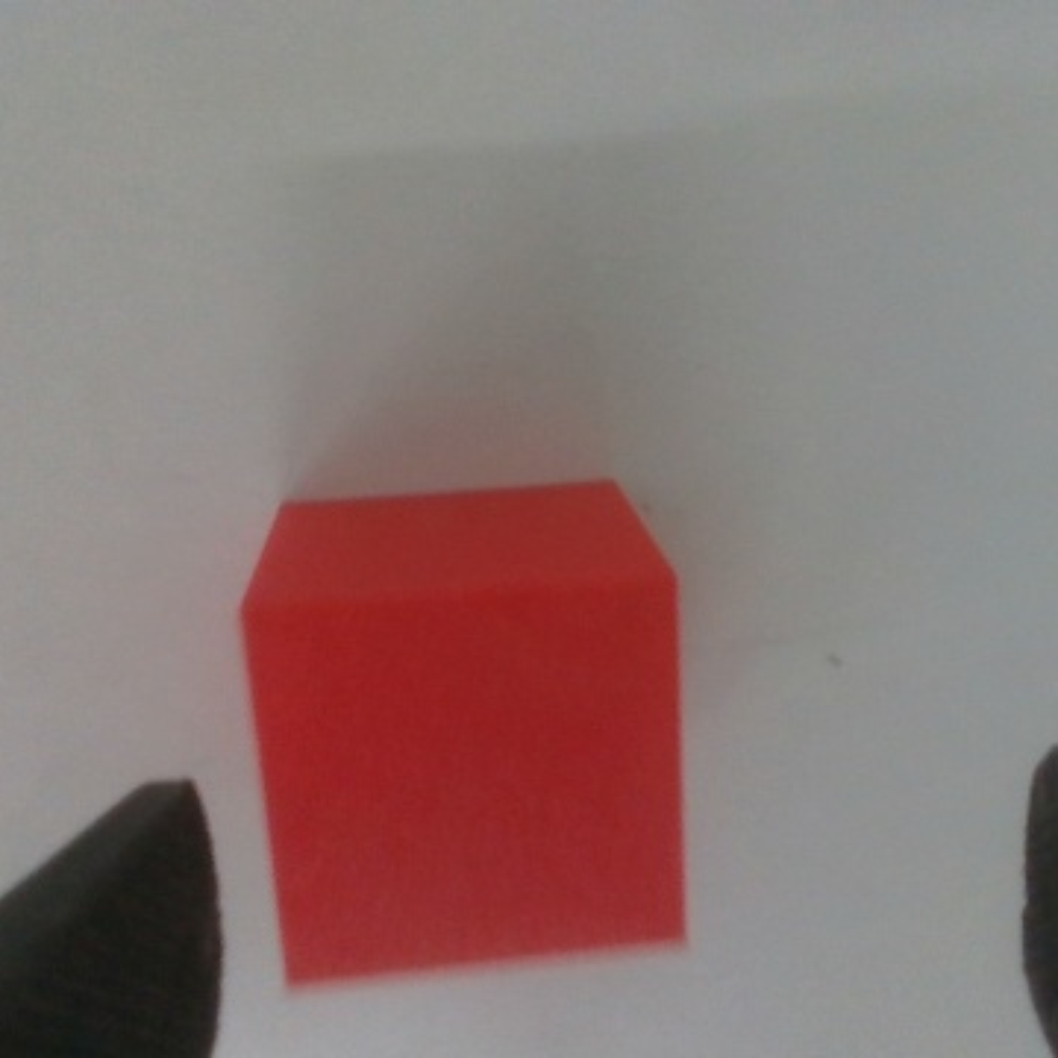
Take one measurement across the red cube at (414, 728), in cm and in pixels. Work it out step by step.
True span ≈ 4.7 cm
Opposite edges: (260, 746), (677, 700)
Span in pixels = √((677 − 260)² + (746 − 700)²) = 420 px
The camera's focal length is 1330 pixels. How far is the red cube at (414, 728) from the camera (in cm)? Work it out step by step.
Distance = focal length × true span / span in pixels = 1330 × 4.7 / 420 = 14.9 cm
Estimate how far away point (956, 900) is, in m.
0.221
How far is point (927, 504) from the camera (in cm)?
20.2
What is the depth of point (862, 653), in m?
0.207
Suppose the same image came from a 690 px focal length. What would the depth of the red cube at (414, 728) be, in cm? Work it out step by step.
Distance = focal length × true span / span in pixels = 690 × 4.7 / 420 = 7.7 cm
